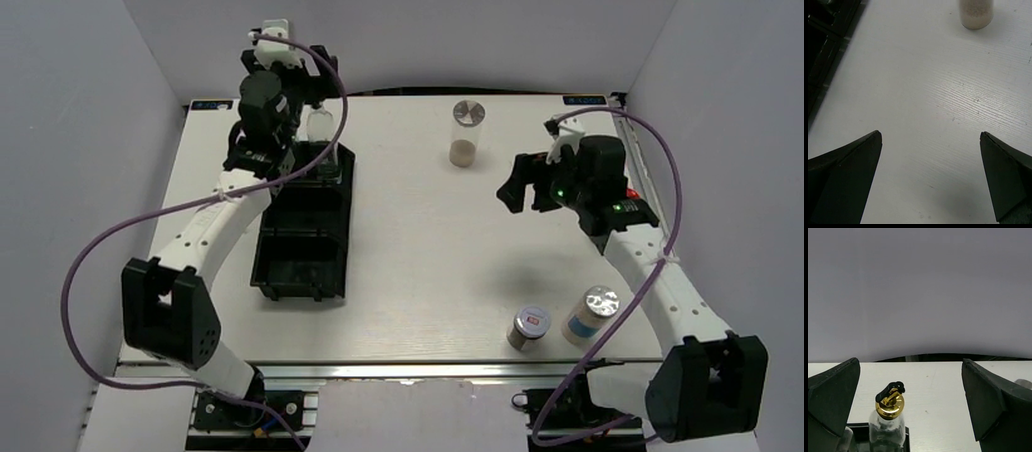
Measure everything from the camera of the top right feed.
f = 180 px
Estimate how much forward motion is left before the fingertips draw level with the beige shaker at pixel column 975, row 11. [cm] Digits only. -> 24.5
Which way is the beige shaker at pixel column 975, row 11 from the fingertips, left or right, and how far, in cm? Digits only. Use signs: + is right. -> 6.7
